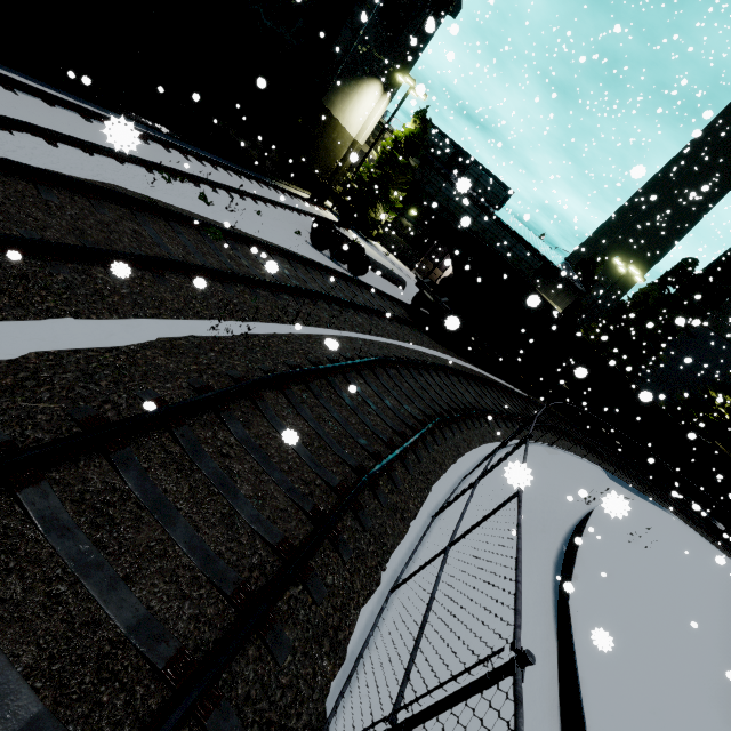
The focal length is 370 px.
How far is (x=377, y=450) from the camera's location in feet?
20.2

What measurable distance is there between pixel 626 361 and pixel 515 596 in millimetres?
42108

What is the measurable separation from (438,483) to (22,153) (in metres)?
9.40

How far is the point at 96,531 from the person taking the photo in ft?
9.43

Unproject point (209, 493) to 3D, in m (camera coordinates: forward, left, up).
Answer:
(3.74, 1.59, -1.31)

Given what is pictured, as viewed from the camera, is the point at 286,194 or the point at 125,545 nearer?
the point at 125,545

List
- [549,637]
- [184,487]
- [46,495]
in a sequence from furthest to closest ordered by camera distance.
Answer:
1. [549,637]
2. [184,487]
3. [46,495]

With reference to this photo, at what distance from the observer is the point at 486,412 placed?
12.1 metres

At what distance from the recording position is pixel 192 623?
2.81 metres

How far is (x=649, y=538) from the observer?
13.9 m

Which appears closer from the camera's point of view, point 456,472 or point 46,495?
point 46,495

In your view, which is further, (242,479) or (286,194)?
(286,194)

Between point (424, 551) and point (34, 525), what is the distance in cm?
452

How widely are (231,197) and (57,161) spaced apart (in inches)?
251

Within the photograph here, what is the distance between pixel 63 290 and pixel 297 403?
3.37 metres

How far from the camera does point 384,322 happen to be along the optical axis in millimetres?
13070

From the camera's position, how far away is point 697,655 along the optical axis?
846 cm

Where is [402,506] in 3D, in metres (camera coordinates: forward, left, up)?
(5.77, -0.59, -2.23)

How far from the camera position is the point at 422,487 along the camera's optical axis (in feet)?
21.6

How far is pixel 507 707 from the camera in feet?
13.9

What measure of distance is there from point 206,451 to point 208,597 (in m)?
1.52

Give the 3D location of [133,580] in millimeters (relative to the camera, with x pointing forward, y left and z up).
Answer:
(2785, 1771, -1641)

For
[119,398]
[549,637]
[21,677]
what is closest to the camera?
[21,677]
